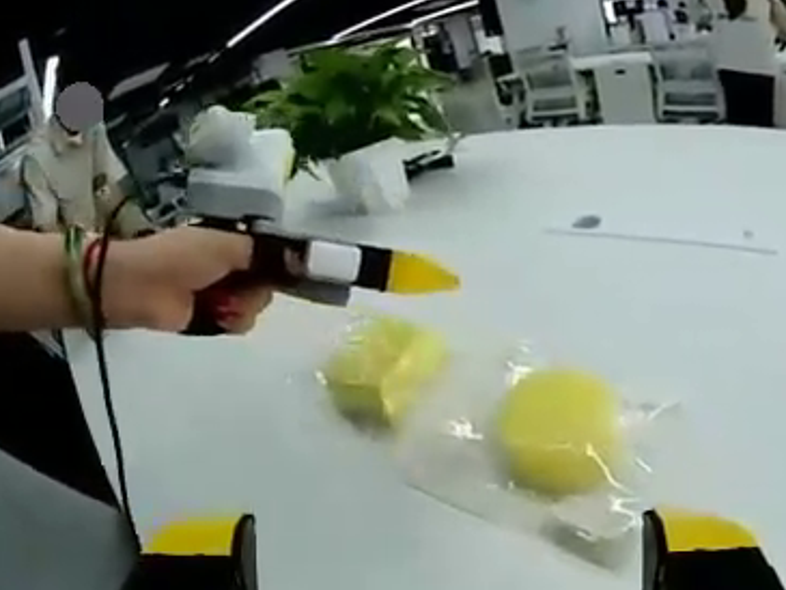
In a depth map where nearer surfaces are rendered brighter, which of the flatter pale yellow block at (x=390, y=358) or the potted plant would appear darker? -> The potted plant.
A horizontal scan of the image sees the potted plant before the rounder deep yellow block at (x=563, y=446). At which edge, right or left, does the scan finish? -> Right.
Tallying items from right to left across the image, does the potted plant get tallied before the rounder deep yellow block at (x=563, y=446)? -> No.
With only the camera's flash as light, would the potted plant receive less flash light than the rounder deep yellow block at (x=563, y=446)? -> Yes.
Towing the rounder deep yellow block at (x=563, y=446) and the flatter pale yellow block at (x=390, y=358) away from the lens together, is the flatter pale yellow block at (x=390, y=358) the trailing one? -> No.
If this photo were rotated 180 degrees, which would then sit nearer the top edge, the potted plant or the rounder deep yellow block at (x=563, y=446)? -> The rounder deep yellow block.
